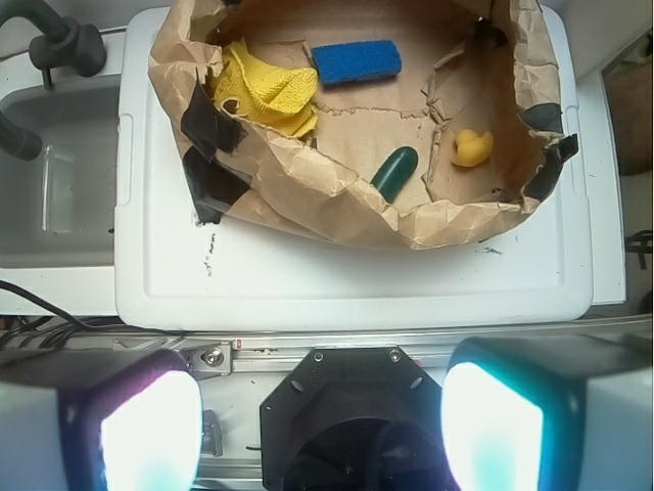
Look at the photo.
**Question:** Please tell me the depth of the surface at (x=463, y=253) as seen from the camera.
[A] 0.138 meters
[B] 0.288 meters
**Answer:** B

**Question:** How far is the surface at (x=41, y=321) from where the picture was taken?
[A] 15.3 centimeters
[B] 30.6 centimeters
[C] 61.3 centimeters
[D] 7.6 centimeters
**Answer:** B

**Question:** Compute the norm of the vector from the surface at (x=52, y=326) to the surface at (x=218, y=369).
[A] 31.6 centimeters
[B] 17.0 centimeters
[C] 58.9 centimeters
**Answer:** B

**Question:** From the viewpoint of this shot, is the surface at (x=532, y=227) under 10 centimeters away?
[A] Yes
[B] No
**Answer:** B

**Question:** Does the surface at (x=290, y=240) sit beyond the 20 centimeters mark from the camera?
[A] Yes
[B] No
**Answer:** A

